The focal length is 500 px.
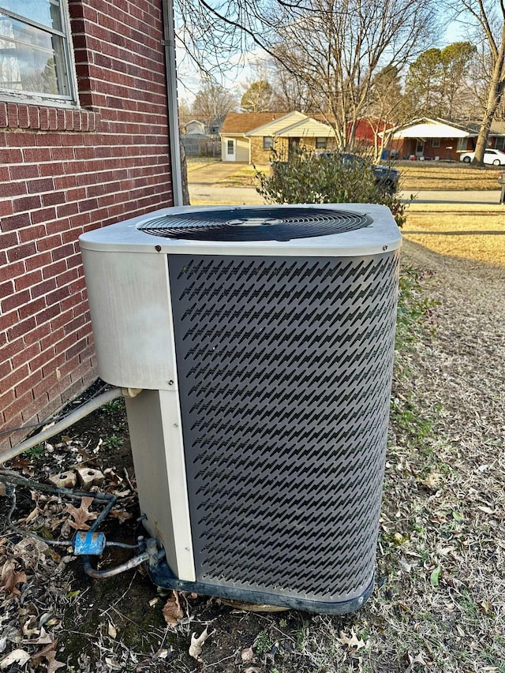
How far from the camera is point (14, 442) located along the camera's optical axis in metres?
2.67

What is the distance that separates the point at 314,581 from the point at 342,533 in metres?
0.22

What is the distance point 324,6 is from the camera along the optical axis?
334 inches

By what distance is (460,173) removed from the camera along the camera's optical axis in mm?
29219

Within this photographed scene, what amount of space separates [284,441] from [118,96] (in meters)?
3.21

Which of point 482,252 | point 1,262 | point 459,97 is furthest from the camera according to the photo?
point 459,97

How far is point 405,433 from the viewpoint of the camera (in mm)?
3363

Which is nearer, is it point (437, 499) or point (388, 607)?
point (388, 607)

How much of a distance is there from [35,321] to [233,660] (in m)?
1.99

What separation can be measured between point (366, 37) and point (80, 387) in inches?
442

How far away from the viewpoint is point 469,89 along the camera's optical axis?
88.2 feet

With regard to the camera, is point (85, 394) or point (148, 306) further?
point (85, 394)

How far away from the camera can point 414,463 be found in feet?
10.00

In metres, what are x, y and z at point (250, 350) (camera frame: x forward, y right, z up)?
(1.48, -0.01, -0.04)

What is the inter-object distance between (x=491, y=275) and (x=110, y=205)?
21.1 feet

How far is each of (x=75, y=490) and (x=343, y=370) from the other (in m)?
1.57

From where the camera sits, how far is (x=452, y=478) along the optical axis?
293 centimetres

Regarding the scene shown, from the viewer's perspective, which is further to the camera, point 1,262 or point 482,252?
point 482,252

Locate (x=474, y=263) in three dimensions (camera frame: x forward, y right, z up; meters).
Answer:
(8.82, 3.92, 1.30)

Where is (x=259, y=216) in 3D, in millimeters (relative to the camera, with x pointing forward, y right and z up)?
(2195, 29, 527)

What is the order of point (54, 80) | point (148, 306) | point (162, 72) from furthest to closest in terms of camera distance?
point (162, 72), point (54, 80), point (148, 306)

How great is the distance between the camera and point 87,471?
8.14ft

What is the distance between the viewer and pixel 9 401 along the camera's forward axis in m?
2.58
